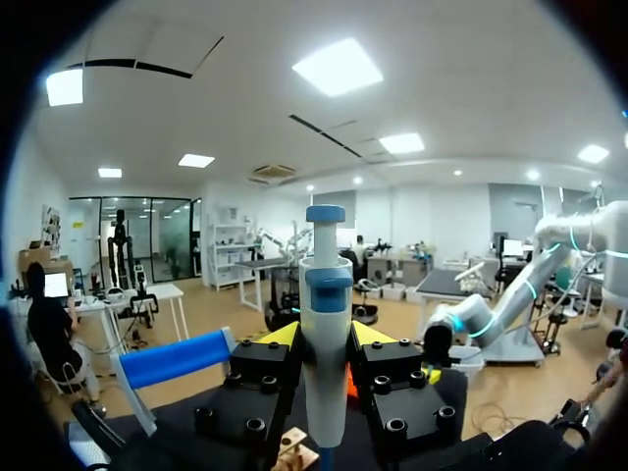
Question: Which object, the point at column 164, row 331 or the point at column 296, row 138, has more distance to the camera?
Answer: the point at column 296, row 138

Question: Which object, the point at column 447, row 92 or the point at column 412, row 202, has more distance to the camera?
Answer: the point at column 412, row 202

Question: Which object, the point at column 357, row 297 or the point at column 261, row 131, has more distance to the camera?
Answer: the point at column 357, row 297

Question: How far back from the lens is the point at column 485, row 206?
Answer: 12.7 ft

Question: How far is the point at column 164, row 331 to the point at column 296, row 138?
Answer: 10.9 ft

